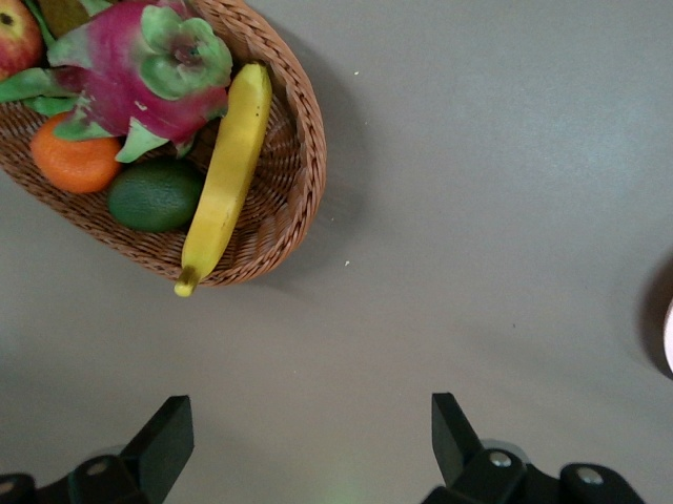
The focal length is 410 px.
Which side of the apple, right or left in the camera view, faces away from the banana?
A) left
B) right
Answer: A)
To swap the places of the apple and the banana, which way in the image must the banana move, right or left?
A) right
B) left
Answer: B)
